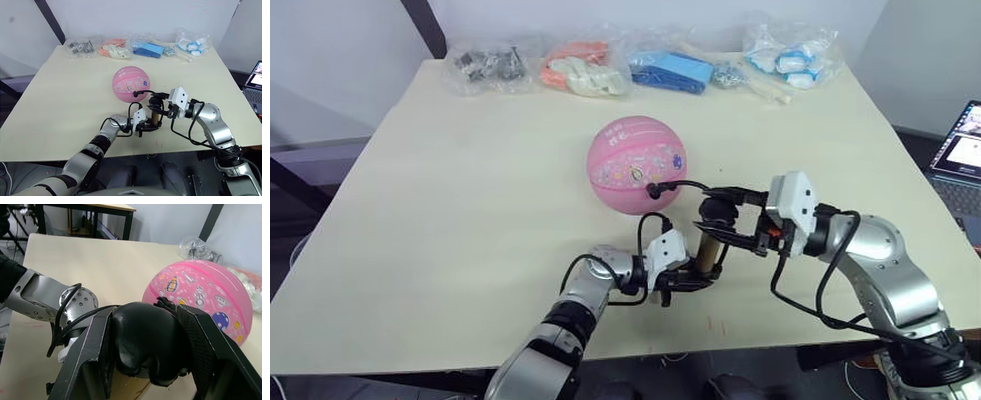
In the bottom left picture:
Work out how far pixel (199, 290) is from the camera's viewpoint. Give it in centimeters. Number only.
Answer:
21.2
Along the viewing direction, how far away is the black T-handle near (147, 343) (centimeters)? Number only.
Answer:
7.0
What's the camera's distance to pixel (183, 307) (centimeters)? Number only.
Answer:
8.7
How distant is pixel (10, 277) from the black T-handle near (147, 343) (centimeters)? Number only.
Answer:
21.8
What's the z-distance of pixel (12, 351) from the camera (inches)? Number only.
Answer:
9.5
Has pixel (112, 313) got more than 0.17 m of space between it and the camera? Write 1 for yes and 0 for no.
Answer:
0
